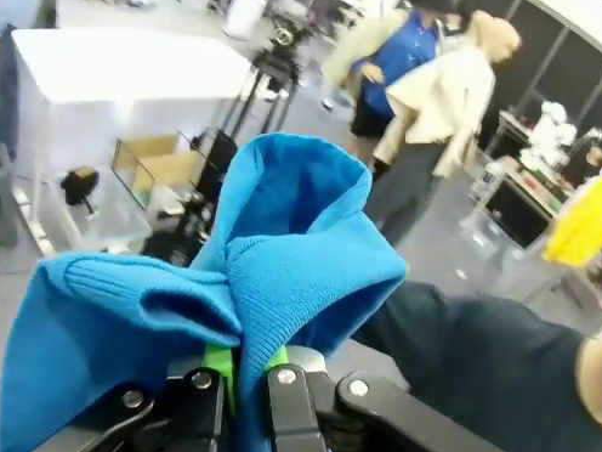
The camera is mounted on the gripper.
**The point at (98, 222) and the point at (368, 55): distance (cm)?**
I get 175.4 centimeters.

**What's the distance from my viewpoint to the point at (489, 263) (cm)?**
371.9 centimeters from the camera.

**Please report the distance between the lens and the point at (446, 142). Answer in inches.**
Looks like 84.0 inches.

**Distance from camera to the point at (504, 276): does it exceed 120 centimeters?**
Yep.

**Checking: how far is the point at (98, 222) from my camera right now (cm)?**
It's about 209.7 centimeters away.

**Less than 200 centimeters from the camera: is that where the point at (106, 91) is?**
Yep.

